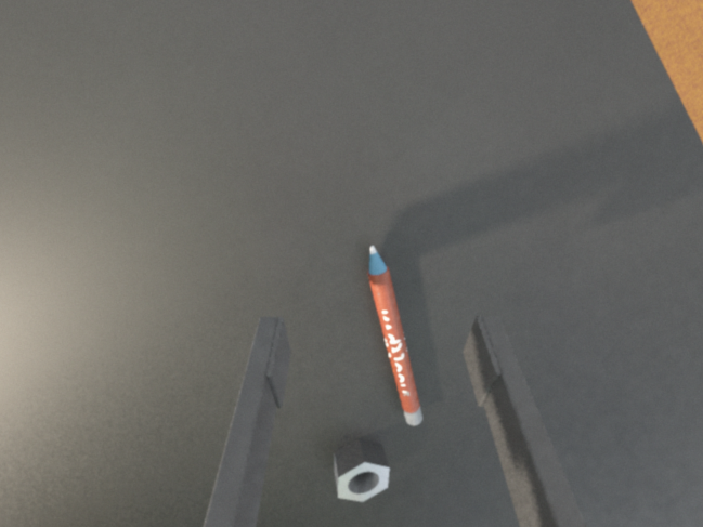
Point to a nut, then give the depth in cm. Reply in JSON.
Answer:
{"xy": [357, 462], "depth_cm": 20.3}

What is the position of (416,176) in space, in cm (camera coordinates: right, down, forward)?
(3.1, -4.1, 15.4)

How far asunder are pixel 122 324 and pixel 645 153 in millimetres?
275

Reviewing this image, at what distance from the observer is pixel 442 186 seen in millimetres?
158

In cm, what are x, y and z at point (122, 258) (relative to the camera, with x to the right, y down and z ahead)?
(-9.7, -0.2, 14.4)

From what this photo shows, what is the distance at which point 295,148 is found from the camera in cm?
13.9

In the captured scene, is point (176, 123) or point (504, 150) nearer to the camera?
point (176, 123)

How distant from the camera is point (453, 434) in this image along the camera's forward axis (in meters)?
0.234

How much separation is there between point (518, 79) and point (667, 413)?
31.8cm

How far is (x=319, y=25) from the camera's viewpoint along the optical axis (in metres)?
0.123

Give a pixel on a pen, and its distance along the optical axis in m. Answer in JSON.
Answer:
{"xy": [393, 337], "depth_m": 0.176}

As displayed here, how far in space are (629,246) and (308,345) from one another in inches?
7.85

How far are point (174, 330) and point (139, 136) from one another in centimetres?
8.7

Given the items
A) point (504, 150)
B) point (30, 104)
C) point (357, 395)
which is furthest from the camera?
point (357, 395)

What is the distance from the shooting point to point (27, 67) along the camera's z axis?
11.3cm

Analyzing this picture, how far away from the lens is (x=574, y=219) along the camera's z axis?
18.1 cm

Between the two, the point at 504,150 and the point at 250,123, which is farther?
the point at 504,150

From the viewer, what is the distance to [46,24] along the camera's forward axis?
0.361 ft

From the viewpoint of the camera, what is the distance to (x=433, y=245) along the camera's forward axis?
6.70 inches
